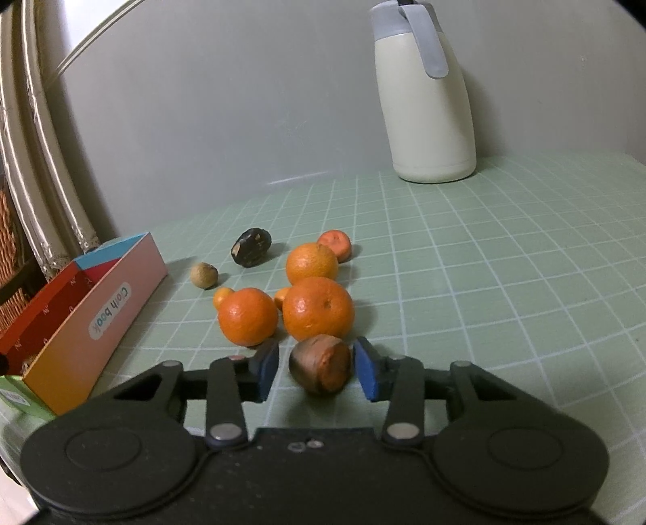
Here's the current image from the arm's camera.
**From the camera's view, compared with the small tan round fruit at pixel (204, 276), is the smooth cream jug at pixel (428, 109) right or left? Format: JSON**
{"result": "right"}

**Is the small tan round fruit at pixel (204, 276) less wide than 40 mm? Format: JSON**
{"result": true}

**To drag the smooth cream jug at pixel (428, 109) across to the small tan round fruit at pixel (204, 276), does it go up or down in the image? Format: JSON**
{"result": "down"}

